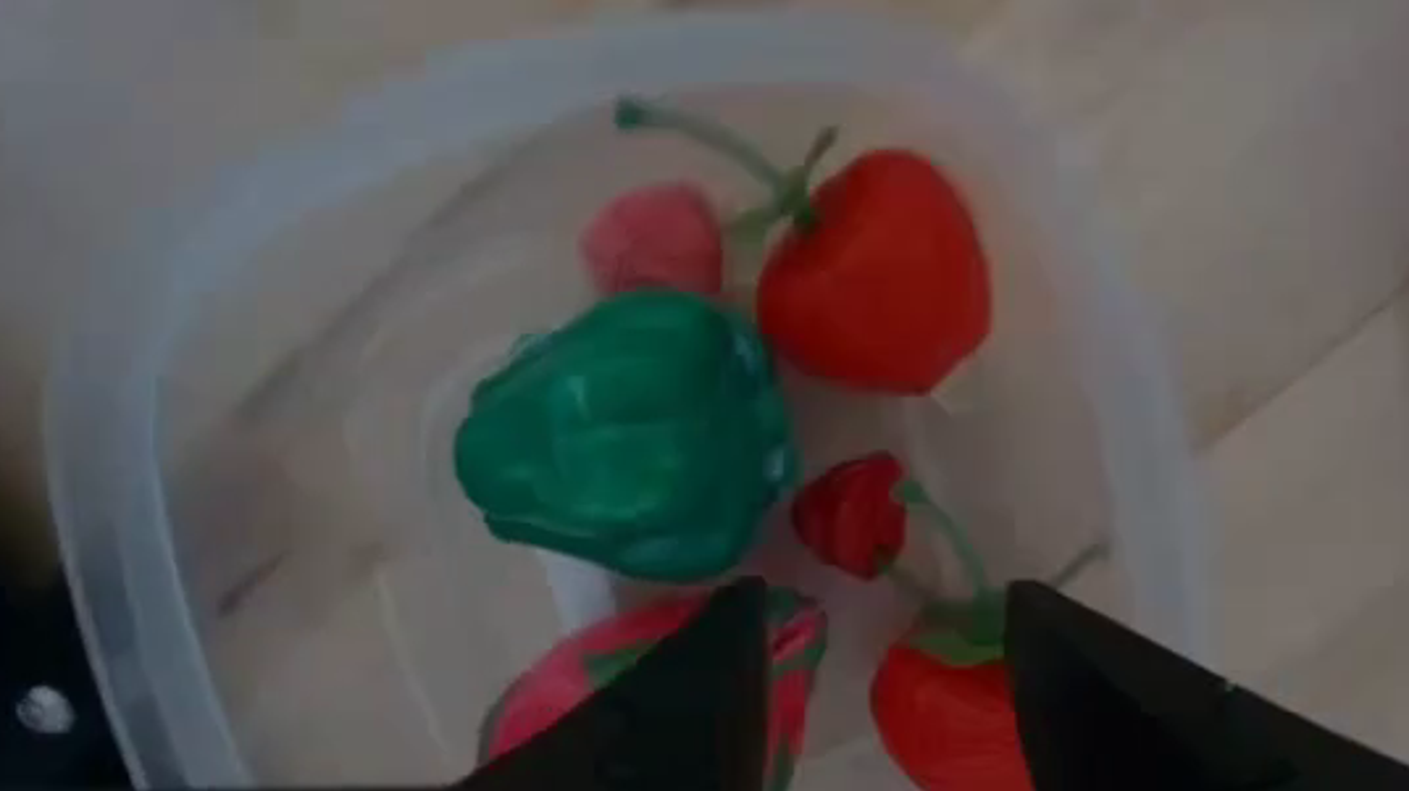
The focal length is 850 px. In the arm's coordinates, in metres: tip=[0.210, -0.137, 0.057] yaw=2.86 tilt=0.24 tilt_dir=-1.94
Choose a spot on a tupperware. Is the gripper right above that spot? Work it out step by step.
Tupperware: at (1139, 497)
Where the gripper would land: (860, 553)
Gap right in the image: about 0.058 m
Gap up in the image: about 0.007 m
Image right, in the arm's axes = (cos(yaw), sin(yaw)) = (cos(2.86), sin(2.86)) = (-0.961, 0.278)
Image up, in the arm's axes = (-sin(yaw), cos(yaw)) = (-0.278, -0.961)
Move = gap right * image right + gap up * image up = 0.058 * (-0.961, 0.278) + 0.007 * (-0.278, -0.961) = (-0.058, 0.009) m
Goal = tip + move = (0.210, -0.137) + (-0.058, 0.009) = (0.152, -0.128) m
Length of the move = sqrt((-0.058)^2 + 0.009^2) = 0.059 m
Lined up (within 0.02 m)? 0.059 >= 0.02, so no
